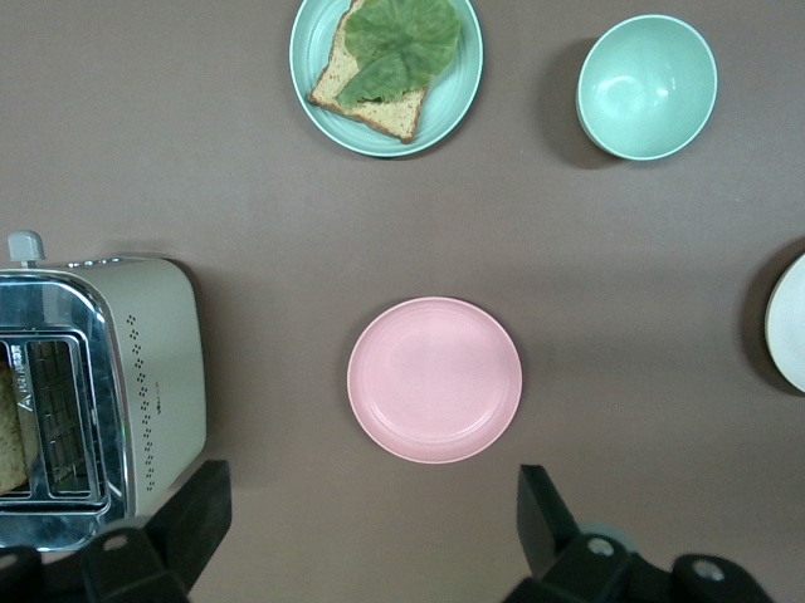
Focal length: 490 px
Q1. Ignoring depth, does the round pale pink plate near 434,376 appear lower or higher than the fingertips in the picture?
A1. Higher

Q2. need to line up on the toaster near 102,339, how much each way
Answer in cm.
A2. Left: 23.8 cm, up: 1.5 cm

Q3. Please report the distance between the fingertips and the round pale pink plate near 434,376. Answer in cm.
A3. Roughly 41.2 cm

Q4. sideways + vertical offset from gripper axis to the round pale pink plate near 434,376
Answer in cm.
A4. Right: 4.3 cm, down: 5.5 cm

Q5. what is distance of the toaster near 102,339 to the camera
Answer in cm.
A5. Roughly 39.5 cm

